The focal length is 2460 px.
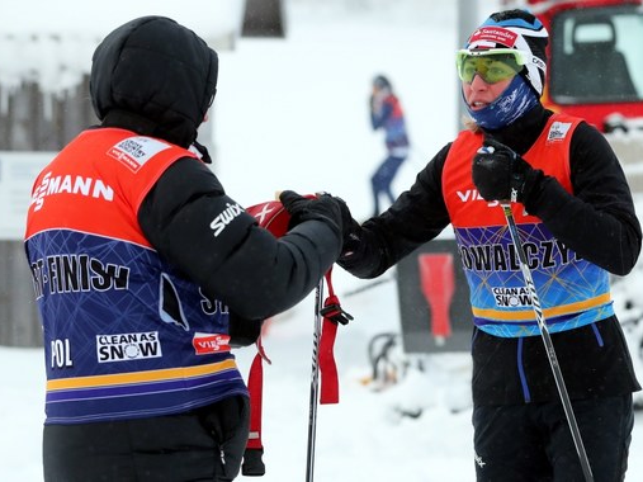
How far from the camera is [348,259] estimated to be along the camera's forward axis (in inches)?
300

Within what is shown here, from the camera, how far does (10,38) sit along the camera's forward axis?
2055 cm

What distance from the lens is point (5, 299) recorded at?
828 inches

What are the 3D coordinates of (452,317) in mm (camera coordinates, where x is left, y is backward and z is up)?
(-849, -15971, -499)

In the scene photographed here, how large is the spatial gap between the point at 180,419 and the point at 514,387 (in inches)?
73.6

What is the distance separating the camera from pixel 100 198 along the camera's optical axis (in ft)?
17.4

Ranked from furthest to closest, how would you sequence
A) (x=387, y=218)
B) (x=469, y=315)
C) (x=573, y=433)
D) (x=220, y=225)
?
(x=469, y=315) → (x=387, y=218) → (x=573, y=433) → (x=220, y=225)

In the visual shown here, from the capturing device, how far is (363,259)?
764cm

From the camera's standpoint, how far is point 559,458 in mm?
6765

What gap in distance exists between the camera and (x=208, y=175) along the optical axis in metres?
5.38

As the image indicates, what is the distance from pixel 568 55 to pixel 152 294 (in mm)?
13055

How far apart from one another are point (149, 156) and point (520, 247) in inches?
72.3

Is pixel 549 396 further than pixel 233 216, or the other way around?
pixel 549 396

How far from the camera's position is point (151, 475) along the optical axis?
17.2 feet

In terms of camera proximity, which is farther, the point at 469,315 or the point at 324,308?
the point at 469,315

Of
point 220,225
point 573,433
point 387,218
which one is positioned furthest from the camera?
point 387,218

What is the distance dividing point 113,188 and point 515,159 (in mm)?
1703

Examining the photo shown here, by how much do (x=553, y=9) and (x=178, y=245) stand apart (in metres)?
13.5

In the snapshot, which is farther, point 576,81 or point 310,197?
point 576,81

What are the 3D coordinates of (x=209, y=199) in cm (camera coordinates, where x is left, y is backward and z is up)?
(24, -526, 9)

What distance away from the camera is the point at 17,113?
20.8 meters

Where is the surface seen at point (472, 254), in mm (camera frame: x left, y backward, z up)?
(-451, -7333, -40)

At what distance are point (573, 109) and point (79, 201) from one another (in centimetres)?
1258
